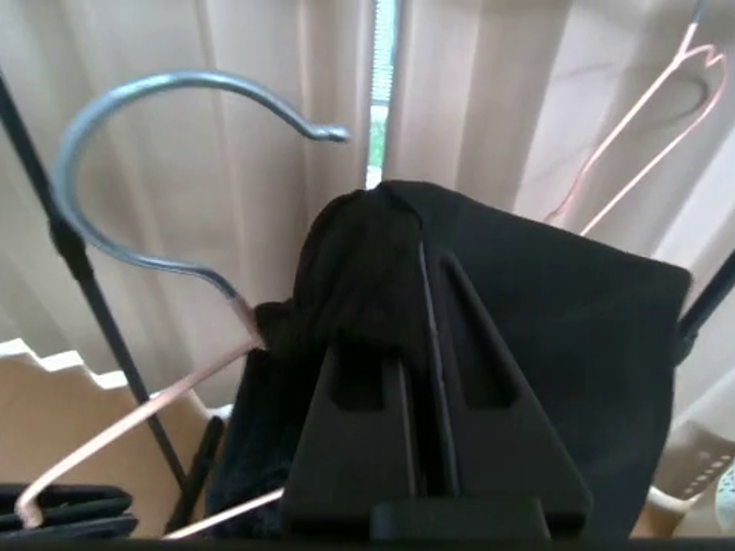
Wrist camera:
Query: Distance from the point at 19,444 to the point at 660,250? I need it in centimeters.
Result: I'd say 137.5 cm.
Query: Quick one: the point at 307,95 nearer the lens than the point at 19,444? (Y/N)
Result: Y
Query: Compare the point at 118,476 with the point at 111,184: which one is closer to the camera?
Result: The closer one is the point at 111,184.
Query: Find the real distance, not the image one, between the point at 307,95 and the point at 57,409. I need it in centimeters.
Result: roughly 107.7 cm
Query: The point at 660,250 or the point at 120,72: which one is nearer the camera?
Result: That's the point at 120,72.
